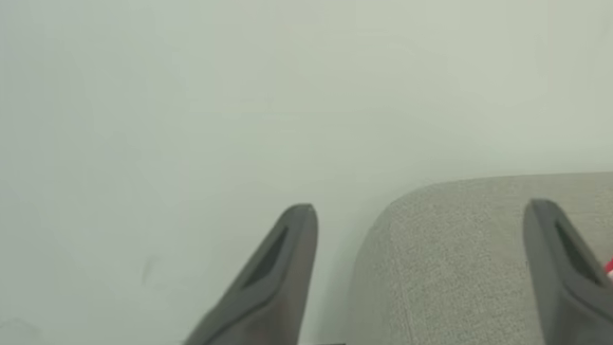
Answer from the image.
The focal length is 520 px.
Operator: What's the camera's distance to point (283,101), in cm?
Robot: About 53.3cm.
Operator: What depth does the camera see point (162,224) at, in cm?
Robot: About 60.8cm.
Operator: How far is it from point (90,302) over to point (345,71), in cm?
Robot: About 41.8cm.
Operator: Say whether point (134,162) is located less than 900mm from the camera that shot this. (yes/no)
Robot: Yes.
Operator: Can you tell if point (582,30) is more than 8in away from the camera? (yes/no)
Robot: Yes.
